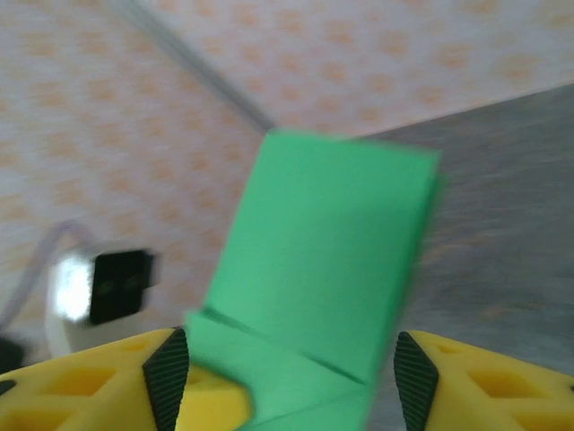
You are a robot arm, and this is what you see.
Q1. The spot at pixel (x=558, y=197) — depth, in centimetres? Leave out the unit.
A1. 40.9

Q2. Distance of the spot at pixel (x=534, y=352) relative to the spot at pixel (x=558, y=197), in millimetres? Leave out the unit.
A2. 183

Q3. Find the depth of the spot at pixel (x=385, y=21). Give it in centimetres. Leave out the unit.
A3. 54.9

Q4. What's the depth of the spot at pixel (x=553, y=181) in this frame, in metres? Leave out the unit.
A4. 0.423

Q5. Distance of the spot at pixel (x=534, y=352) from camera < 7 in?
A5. No.

